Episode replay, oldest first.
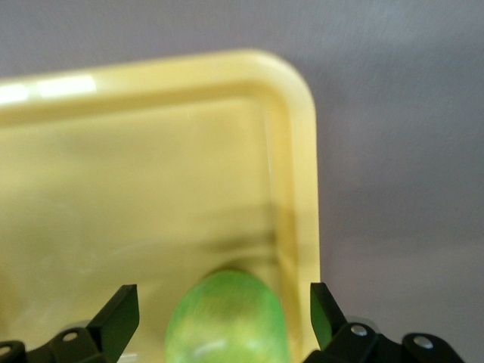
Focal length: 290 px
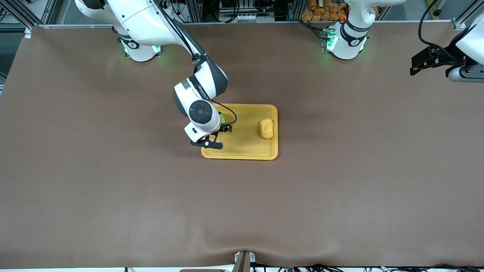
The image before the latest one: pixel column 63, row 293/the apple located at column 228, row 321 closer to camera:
the apple located at column 228, row 321
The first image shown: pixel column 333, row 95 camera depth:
181 millimetres
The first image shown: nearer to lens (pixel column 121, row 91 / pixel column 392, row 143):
pixel column 121, row 91
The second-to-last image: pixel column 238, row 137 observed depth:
182 millimetres
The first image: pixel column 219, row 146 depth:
184 millimetres
